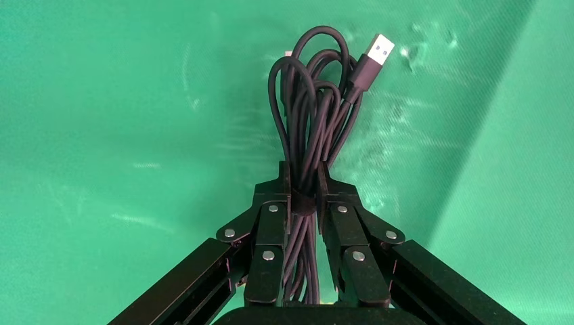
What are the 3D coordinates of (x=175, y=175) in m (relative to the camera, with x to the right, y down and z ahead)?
(-0.074, 0.006, 0.194)

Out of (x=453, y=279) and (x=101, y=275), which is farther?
(x=101, y=275)

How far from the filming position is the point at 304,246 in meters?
0.165

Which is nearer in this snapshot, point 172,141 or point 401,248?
point 401,248

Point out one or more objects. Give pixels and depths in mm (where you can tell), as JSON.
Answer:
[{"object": "silver USB plug", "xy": [376, 53], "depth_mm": 161}, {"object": "data cable", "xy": [307, 115]}]

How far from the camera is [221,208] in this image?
0.195 m

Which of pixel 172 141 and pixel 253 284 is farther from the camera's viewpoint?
pixel 172 141

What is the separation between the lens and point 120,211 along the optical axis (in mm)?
203

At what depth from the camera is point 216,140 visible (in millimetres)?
186

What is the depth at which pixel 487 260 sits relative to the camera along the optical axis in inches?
7.32

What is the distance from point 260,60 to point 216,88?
3.2 cm

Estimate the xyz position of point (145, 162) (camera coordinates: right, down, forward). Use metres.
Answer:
(-0.094, -0.002, 0.194)

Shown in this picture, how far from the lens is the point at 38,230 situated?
0.695 ft

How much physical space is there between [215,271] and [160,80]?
0.135m

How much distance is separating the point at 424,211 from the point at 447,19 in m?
0.111

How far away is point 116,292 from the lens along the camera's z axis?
0.217 metres

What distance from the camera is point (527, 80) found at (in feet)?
0.535

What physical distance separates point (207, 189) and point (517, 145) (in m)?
0.190
